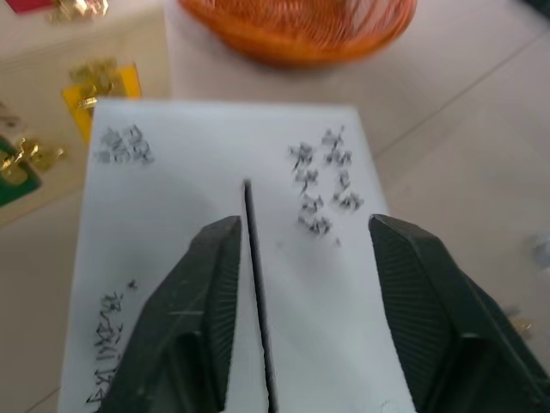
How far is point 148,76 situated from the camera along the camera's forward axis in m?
0.21

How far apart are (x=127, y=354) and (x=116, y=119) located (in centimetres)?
11.8

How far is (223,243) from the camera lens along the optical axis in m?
0.08

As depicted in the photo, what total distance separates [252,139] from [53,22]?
0.406ft

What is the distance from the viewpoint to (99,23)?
0.601 ft

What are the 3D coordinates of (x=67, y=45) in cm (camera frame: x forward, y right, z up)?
(17.2, -10.7, 8.3)

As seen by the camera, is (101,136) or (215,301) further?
(101,136)

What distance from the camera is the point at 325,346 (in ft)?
0.40

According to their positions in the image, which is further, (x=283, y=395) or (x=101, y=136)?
(x=101, y=136)

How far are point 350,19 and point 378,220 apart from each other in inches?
15.64

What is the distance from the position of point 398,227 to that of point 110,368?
93 millimetres

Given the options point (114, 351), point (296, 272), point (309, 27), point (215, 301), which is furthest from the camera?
point (309, 27)

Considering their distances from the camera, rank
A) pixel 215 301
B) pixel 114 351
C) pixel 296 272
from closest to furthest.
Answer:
pixel 215 301 → pixel 114 351 → pixel 296 272

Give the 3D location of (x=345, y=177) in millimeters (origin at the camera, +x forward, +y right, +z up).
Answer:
(162, 33, 14)

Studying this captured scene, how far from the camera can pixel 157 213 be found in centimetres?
12.9

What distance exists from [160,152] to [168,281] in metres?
0.09

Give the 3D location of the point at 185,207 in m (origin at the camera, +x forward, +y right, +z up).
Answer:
(0.133, -0.035, 0.000)

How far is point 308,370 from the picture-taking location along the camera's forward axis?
0.12 m

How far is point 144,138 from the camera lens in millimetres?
145

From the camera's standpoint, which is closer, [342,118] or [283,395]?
[283,395]

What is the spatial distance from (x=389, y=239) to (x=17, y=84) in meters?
0.18

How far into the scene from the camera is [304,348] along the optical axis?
0.12 meters

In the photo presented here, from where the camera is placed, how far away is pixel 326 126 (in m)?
0.17
